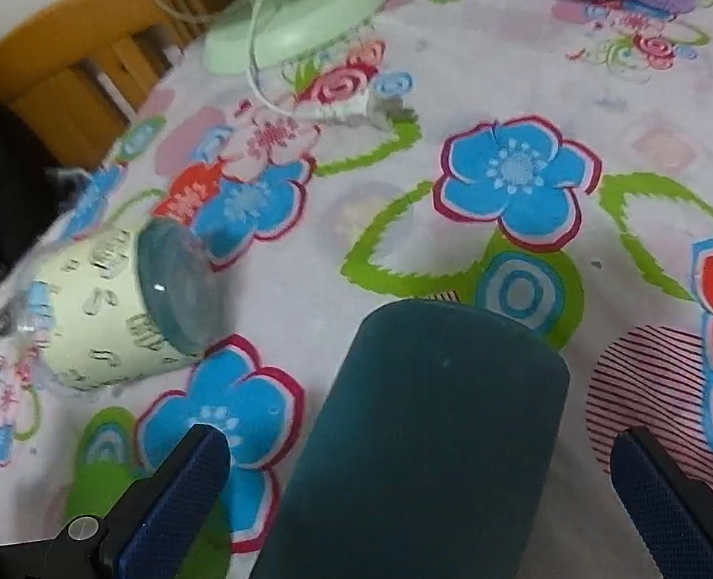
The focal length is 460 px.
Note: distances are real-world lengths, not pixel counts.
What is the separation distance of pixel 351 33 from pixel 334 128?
120 millimetres

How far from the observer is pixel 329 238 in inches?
8.22

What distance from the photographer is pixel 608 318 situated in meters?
0.15

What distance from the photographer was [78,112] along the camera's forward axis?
24.89 inches

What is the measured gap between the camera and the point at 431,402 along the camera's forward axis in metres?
0.10

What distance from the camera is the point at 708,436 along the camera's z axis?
0.375 feet

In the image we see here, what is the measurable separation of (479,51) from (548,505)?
25.3 centimetres

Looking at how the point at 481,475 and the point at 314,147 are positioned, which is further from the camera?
the point at 314,147

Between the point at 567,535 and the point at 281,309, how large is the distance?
0.469ft

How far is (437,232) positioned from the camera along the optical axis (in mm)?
191

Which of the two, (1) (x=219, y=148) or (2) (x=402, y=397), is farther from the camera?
(1) (x=219, y=148)

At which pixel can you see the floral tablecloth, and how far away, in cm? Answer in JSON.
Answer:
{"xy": [646, 147], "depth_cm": 17.8}

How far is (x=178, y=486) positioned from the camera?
0.282 feet

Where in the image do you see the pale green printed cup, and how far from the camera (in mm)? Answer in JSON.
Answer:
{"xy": [101, 311], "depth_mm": 154}

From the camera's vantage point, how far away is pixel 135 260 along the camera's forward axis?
0.510 feet

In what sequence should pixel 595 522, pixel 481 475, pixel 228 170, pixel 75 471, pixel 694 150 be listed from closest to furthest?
pixel 481 475
pixel 595 522
pixel 694 150
pixel 75 471
pixel 228 170

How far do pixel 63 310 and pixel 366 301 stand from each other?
0.408 feet

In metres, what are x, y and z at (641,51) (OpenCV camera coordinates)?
(0.169, -0.149, 0.214)

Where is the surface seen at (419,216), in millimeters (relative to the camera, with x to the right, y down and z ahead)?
(27, -32, 198)
